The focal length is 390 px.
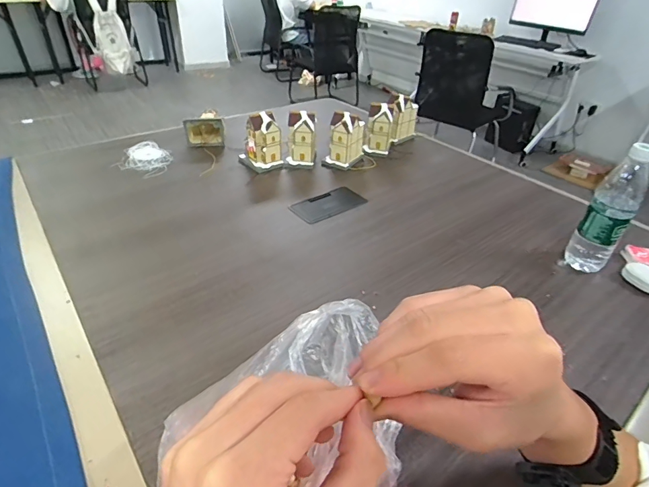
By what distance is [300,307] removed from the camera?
0.573 m

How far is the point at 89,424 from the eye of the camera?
0.431 metres

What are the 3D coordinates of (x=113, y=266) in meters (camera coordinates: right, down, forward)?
(-0.348, 0.038, 0.647)

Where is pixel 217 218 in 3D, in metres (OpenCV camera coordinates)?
(-0.220, -0.051, 0.805)

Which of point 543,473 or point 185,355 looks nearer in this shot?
point 543,473

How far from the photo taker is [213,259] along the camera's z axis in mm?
690

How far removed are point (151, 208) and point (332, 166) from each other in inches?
17.54

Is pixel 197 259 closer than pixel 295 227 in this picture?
Yes

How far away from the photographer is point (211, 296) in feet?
1.983

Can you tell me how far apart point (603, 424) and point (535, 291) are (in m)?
0.390

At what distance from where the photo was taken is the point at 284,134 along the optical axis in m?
0.960

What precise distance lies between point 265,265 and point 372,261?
0.187 meters

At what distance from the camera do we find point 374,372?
0.631 feet

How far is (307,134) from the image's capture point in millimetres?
941

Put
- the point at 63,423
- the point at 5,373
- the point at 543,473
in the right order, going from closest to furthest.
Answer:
the point at 543,473
the point at 63,423
the point at 5,373

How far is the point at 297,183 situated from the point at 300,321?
0.553 m

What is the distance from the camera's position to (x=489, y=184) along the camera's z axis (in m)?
0.985

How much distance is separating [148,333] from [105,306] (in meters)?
0.089

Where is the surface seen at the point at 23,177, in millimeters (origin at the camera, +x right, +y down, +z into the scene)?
(-666, -145, 866)

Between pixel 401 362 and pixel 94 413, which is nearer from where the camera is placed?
pixel 401 362

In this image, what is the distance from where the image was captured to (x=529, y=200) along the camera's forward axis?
36.26 inches

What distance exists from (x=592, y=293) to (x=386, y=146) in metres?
0.615

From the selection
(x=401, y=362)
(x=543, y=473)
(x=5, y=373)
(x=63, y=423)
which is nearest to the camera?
(x=401, y=362)
